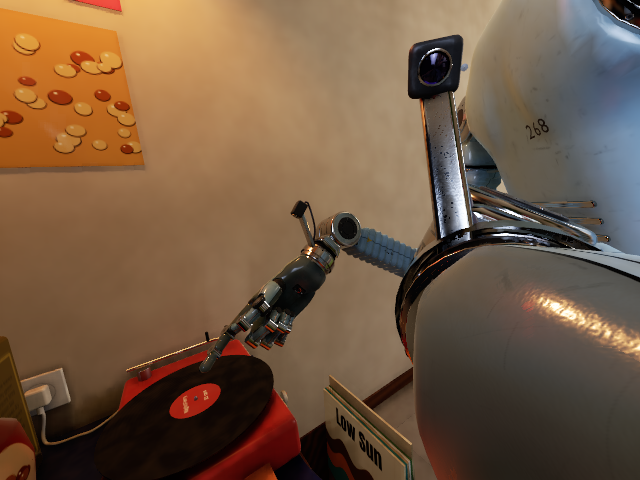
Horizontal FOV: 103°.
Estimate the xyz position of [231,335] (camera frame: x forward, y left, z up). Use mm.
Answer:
(398, 139, -150)

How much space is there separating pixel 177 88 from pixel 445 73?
81.7cm

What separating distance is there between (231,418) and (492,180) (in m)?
0.639

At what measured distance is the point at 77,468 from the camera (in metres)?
0.479

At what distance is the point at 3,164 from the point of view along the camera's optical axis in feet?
1.717

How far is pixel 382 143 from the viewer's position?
109.7 cm

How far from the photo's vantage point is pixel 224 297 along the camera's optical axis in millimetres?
763

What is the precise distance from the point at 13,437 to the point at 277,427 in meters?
0.331

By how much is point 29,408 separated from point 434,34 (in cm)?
196.8

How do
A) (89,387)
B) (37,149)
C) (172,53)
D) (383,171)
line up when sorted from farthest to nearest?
1. (383,171)
2. (172,53)
3. (89,387)
4. (37,149)

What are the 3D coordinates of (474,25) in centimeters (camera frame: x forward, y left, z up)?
(146.6, -89.6, 124.4)

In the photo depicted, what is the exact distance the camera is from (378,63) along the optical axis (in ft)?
3.527

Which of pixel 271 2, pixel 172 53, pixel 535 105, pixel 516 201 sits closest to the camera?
pixel 516 201

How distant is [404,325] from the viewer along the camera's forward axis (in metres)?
0.085

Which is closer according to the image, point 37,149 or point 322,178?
point 37,149

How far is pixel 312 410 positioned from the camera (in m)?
0.937

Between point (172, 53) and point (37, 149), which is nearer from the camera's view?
point (37, 149)

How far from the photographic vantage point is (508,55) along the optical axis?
0.268 metres

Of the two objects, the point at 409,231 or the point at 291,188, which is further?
the point at 409,231

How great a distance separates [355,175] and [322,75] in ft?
1.249

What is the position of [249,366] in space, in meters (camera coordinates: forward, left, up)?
(0.576, 0.161, -0.288)

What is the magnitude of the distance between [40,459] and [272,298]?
589 mm

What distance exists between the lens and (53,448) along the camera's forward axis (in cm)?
53.5
